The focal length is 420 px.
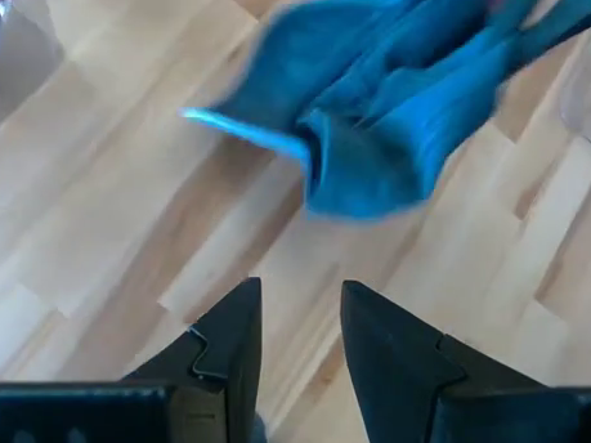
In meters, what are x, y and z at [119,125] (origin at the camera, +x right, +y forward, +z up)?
(-0.144, 0.332, 0.078)

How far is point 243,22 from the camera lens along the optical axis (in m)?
0.377

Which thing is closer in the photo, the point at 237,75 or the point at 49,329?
the point at 49,329

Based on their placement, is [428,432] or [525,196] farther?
[525,196]

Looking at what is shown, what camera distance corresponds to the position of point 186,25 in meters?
0.363

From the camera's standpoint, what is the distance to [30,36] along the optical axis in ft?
1.075

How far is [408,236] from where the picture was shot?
0.374m

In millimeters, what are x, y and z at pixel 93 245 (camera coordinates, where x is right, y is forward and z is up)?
(-155, 309, -18)

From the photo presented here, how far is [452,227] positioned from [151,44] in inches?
12.23

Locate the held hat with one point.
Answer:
(398,110)

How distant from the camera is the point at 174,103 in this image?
34.6 centimetres

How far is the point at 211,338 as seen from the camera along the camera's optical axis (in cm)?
7.1

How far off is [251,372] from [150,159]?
281 millimetres

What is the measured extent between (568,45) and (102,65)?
1.558ft

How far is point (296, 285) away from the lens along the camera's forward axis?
13.44 inches

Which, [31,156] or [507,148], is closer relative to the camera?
[31,156]

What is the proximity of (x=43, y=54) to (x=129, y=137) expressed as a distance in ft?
0.320

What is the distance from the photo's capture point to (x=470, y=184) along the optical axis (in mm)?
400
